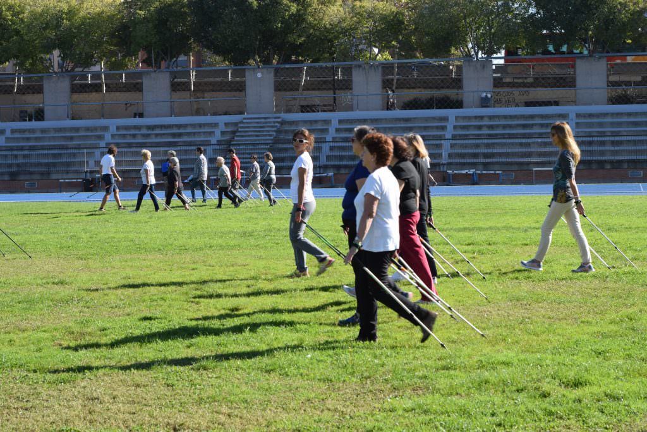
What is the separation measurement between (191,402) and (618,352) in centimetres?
343

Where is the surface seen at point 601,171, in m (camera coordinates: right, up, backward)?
(11.83, 1.88, -35.25)

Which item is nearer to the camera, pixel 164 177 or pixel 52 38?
pixel 164 177

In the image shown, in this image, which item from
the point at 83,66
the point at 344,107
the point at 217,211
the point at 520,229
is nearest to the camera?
the point at 520,229

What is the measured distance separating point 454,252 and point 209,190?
1810cm

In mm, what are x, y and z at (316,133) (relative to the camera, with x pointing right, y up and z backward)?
(-318, 3967, -39750)

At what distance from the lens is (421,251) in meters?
8.72

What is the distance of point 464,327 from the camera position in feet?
25.5

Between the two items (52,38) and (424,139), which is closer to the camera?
(424,139)

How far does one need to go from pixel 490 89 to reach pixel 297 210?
33.5m

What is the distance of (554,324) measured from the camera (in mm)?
7887

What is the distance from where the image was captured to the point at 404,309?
23.0 ft

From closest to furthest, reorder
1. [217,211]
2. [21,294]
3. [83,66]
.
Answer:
[21,294]
[217,211]
[83,66]

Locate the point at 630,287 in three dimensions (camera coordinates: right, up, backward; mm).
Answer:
(3577, -833, -9672)

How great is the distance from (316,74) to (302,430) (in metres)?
39.3

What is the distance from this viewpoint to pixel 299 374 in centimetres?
644

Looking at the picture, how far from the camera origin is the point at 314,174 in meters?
35.5

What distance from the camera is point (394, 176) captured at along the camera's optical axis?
779 cm

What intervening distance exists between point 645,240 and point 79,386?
10670 mm

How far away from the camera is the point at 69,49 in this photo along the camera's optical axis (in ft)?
169

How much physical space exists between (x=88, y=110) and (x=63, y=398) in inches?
1782

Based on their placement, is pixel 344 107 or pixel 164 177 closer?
pixel 164 177

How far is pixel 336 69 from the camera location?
43.0 meters
